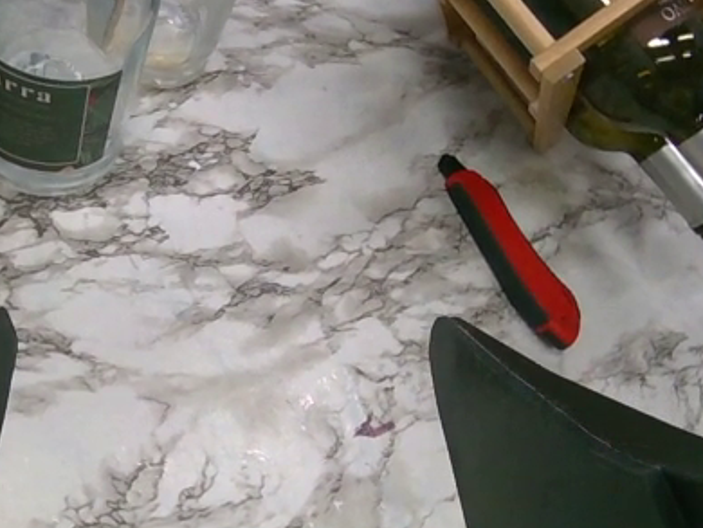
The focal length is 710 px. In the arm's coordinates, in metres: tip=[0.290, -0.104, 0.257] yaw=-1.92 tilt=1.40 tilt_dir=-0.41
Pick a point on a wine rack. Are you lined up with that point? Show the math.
Wine rack: pixel (548, 80)
Going straight down, the gripper lands at: (89, 513)
Error right in the picture ≈ 0.193 m
Error up in the picture ≈ 0.195 m
Picture right, in the arm's axes = (cos(yaw), sin(yaw)) = (cos(-1.92), sin(-1.92)) = (-0.342, -0.940)
Picture up, in the arm's axes = (-sin(yaw), cos(yaw)) = (0.940, -0.342)
Move = error right * picture right + error up * picture up = 0.193 * (-0.342, -0.940) + 0.195 * (0.940, -0.342) = (0.117, -0.248) m
Goal = tip + move = (0.290, -0.104) + (0.117, -0.248) = (0.407, -0.352) m
Length of the move = sqrt(0.117^2 + (-0.248)^2) = 0.274 m
Lined up (within 0.02 m)? 0.274 >= 0.02, so no
